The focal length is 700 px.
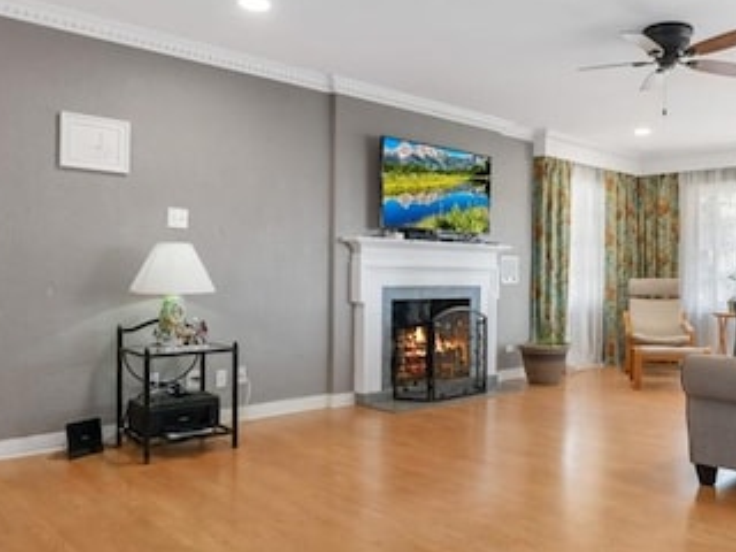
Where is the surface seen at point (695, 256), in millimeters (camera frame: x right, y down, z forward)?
(3744, -224, 7486)

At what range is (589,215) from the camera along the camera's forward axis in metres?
7.58

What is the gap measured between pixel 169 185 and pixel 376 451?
213cm

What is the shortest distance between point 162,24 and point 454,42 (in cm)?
174

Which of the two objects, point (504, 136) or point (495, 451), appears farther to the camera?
point (504, 136)

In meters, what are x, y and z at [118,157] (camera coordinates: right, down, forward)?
(-1.45, -0.71, 4.50)

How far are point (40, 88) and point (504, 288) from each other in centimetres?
417

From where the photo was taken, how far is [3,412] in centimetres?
418

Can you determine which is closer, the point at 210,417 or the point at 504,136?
the point at 210,417

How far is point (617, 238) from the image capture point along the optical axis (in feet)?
25.8

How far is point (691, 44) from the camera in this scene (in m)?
4.00

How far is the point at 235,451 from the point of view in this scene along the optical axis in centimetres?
422

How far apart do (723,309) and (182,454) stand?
588 centimetres

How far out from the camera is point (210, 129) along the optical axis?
16.0 ft

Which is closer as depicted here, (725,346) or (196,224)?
(196,224)

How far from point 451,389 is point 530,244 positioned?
78.9 inches

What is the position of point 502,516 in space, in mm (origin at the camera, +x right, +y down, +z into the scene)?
(588, 1035, 2962)

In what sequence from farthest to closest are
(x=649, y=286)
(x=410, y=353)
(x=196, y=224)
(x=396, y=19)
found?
(x=649, y=286)
(x=410, y=353)
(x=196, y=224)
(x=396, y=19)

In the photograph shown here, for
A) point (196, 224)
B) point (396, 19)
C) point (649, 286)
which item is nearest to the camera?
point (396, 19)

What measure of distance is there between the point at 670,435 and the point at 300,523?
258 centimetres

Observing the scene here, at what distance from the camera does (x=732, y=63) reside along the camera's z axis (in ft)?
13.2

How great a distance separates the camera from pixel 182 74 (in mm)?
4759

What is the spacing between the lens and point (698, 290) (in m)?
7.47
